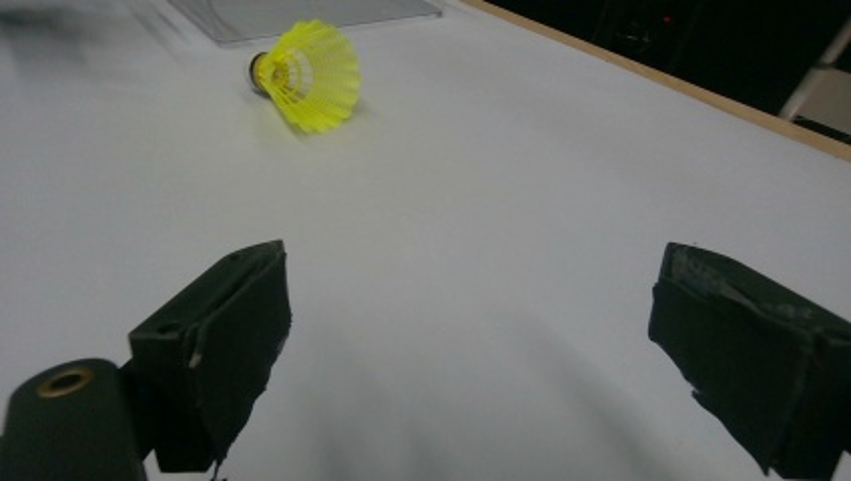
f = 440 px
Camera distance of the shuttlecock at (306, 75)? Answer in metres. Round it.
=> About 0.28m.
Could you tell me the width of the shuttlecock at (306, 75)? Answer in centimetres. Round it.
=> About 6cm.
